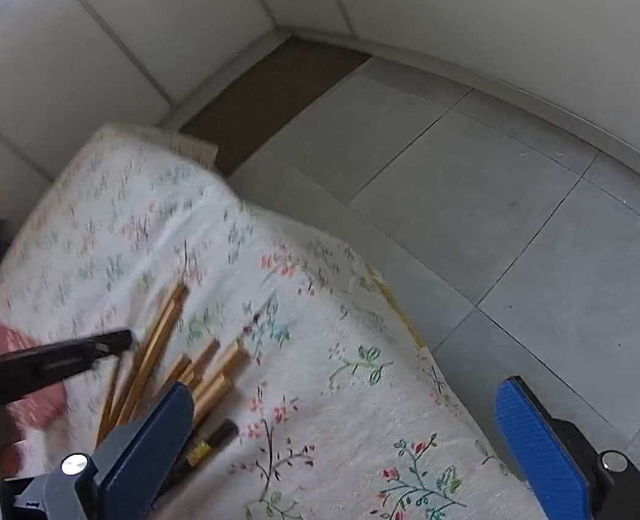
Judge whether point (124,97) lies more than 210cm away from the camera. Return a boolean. false
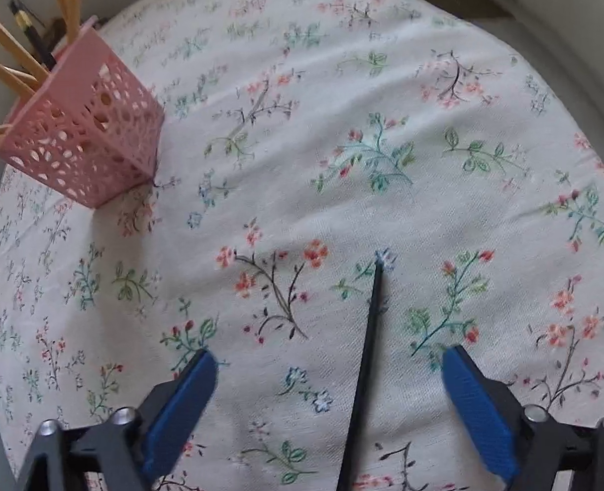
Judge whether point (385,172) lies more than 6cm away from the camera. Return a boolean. true
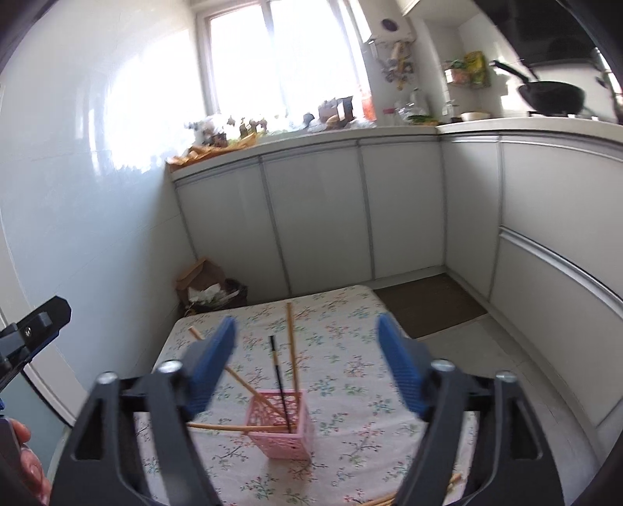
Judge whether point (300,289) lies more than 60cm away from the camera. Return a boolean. true
